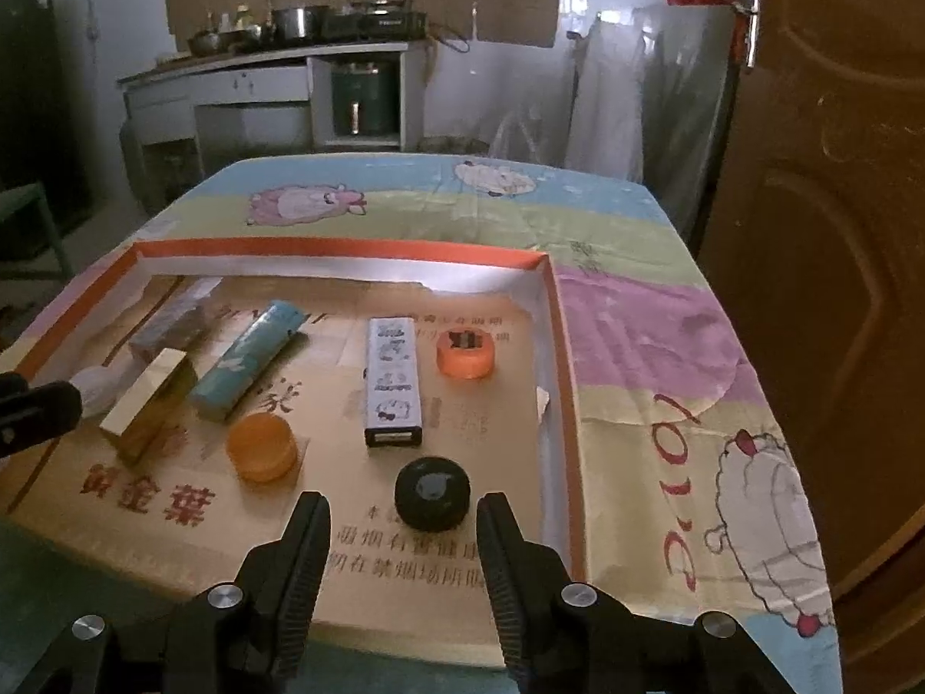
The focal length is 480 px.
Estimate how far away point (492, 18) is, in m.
1.492
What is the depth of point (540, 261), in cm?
27.7
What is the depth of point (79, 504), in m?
0.184
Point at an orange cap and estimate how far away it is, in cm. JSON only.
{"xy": [467, 354], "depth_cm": 23.3}
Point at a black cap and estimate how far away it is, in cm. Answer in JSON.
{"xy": [431, 491], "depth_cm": 17.9}
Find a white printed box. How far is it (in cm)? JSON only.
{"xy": [392, 379], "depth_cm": 22.1}
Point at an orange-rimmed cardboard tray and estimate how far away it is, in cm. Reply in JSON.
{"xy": [560, 394], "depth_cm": 20.6}
